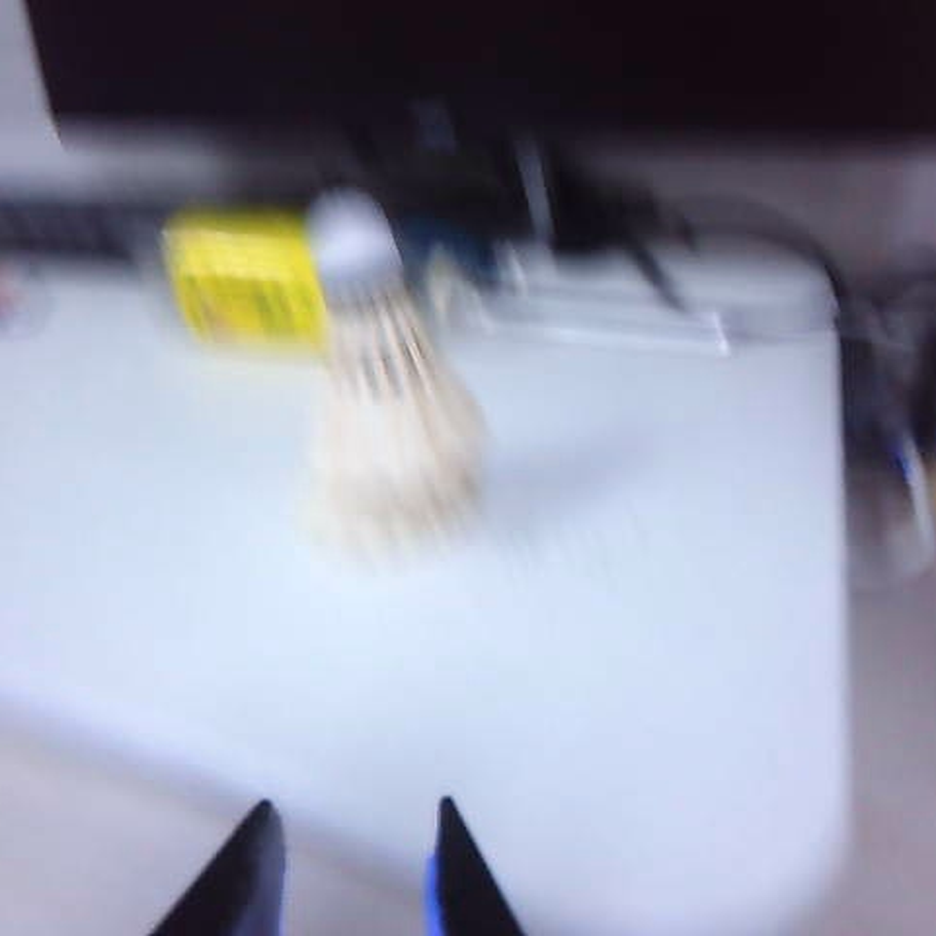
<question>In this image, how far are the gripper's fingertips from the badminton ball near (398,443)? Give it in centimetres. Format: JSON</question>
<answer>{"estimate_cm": 18.7}</answer>
